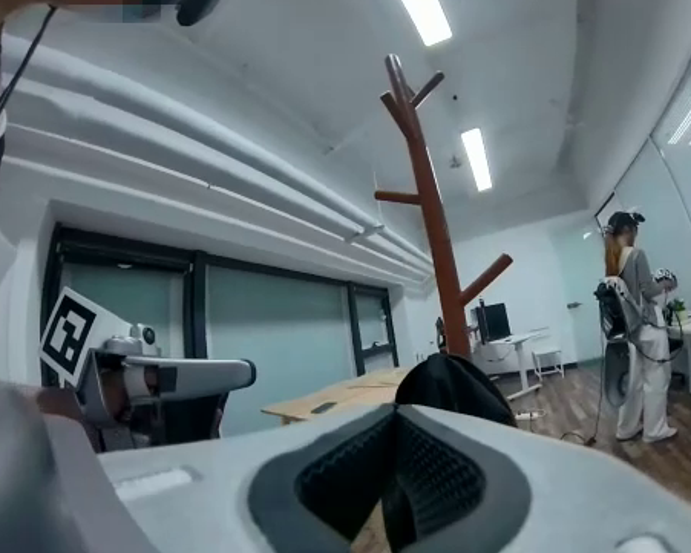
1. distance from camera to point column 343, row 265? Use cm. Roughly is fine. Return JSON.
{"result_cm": 250}
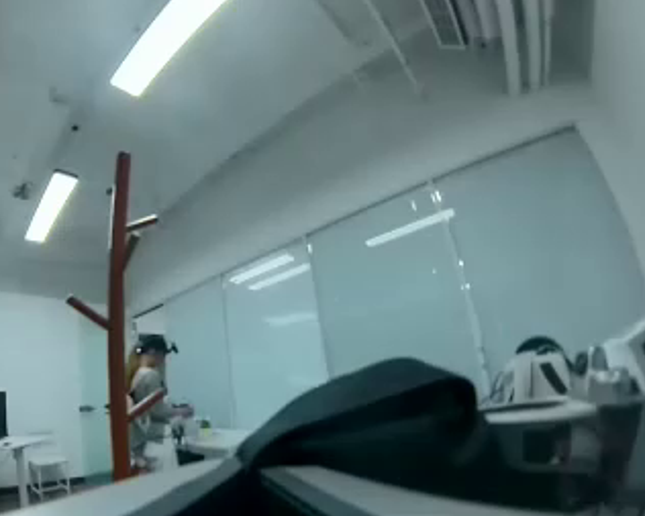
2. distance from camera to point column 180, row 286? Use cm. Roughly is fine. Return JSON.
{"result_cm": 370}
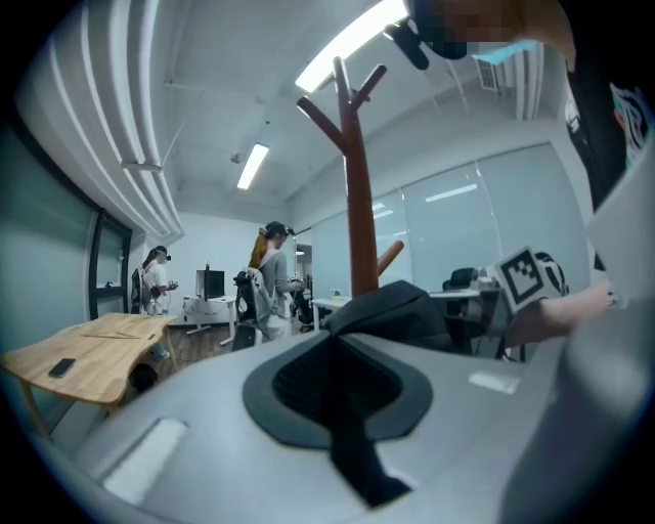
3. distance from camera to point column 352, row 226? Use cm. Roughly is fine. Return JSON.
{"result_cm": 18}
